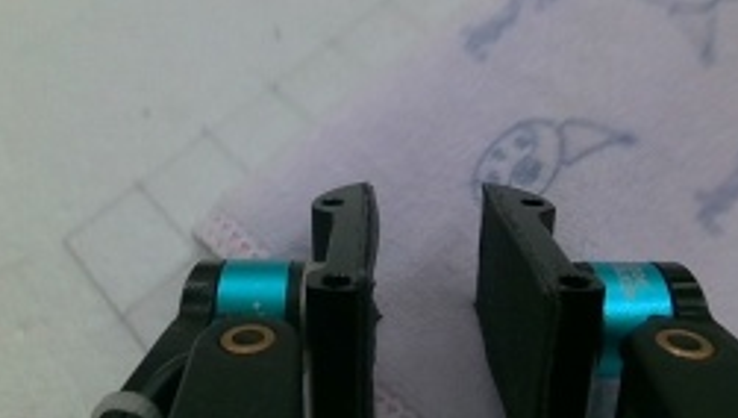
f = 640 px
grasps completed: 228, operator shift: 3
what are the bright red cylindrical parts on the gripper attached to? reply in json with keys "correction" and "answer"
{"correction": "the cylindrical parts are teal blue, not red", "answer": "they're attached to the black gripper parts on each side"}
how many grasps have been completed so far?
228 grasps
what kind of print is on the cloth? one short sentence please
it has bluish, cartoon-like line drawings on it.
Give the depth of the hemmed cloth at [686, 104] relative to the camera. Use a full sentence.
The hemmed cloth at [686, 104] sits 14.0 centimeters from the camera.
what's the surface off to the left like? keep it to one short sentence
it's a pale, whitish surface with thin grey lines forming boxes.
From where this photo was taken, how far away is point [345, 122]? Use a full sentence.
The z-distance from the camera to point [345, 122] is 14.5 centimeters.
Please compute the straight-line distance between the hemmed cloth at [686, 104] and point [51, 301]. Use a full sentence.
In the real scene, the hemmed cloth at [686, 104] and point [51, 301] are separated by 14.1 centimeters, point to point.
